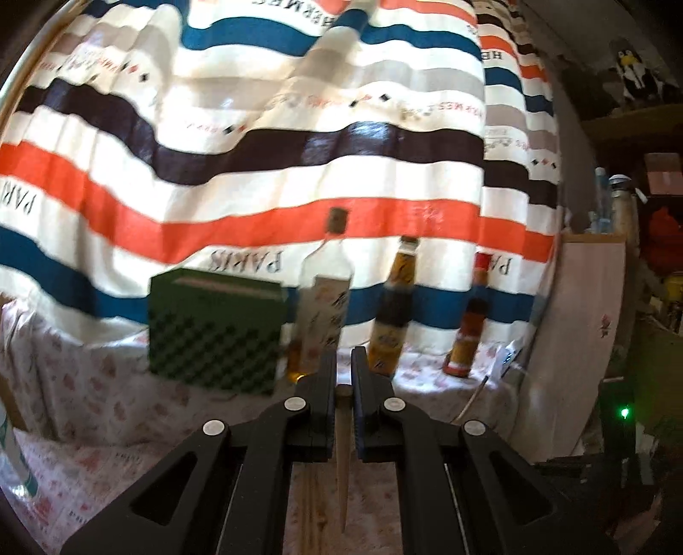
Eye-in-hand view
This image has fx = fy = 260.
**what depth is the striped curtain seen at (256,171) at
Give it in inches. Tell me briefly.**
The camera is 12.8 inches from the striped curtain seen at (256,171).

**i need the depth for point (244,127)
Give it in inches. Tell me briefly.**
About 13.6 inches from the camera.

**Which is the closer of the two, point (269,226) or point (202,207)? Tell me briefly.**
The closer one is point (202,207).

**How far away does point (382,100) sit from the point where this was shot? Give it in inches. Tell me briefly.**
It's roughly 13.7 inches from the lens.

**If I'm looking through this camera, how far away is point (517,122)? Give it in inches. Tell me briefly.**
Close to 15.3 inches.

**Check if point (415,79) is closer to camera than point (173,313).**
no

